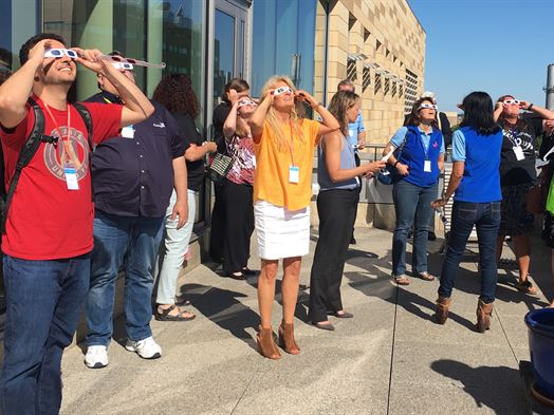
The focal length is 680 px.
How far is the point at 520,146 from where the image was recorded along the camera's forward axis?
6483 mm

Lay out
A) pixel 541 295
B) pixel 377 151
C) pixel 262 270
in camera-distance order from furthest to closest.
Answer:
pixel 377 151, pixel 541 295, pixel 262 270

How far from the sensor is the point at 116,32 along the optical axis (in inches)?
232

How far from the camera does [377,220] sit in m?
10.4

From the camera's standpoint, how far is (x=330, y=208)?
521 cm

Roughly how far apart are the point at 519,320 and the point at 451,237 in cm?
100

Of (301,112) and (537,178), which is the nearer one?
(301,112)

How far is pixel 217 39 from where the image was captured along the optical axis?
7959 mm

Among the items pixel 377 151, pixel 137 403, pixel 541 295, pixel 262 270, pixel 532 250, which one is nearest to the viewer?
pixel 137 403

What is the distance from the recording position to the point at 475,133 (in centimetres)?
518

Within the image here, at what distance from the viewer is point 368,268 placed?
7500 mm

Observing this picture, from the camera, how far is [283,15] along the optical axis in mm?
11585

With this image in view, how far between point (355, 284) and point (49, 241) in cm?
427

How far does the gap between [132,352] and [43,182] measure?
2059mm

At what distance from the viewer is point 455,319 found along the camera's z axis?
5.58 m

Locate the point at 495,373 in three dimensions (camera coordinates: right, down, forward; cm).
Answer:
(140, 106, 433)

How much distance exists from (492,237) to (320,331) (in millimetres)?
1512

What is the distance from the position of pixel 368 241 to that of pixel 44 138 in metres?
6.76

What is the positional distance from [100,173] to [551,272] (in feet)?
17.2

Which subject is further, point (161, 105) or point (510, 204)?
point (510, 204)

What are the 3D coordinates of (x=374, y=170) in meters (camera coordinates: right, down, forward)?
(0.74, -0.28, 5.11)

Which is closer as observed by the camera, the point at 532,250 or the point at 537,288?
the point at 537,288

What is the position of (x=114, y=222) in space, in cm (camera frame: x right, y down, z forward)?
(-101, 9, 424)
